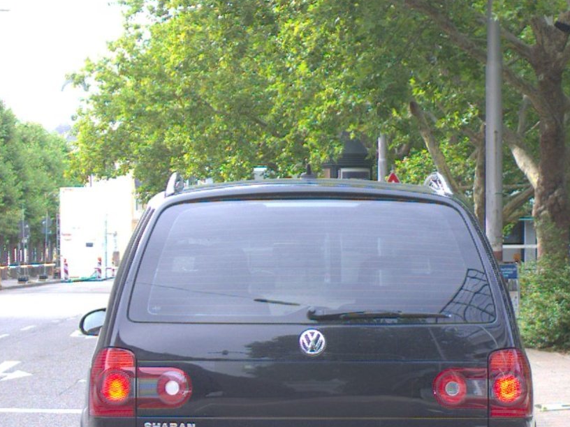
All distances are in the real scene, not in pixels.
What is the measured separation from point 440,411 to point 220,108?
66.0m

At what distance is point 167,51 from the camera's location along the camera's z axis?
7547cm

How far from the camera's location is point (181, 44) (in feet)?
247

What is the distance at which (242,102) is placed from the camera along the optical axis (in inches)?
2786

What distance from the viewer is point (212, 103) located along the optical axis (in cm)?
7197

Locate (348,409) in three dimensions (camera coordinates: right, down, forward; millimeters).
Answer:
(223, 686, 8387)

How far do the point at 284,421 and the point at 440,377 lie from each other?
563mm

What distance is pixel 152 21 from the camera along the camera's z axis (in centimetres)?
7578

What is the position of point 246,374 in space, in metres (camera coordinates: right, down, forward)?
(-0.13, 0.56, 8.41)

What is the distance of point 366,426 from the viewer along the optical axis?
828 cm

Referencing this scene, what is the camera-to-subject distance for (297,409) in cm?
837

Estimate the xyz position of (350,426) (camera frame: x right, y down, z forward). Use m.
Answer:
(0.23, 0.74, 8.35)

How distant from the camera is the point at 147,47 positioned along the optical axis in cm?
7474

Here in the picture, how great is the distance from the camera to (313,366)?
27.4 feet
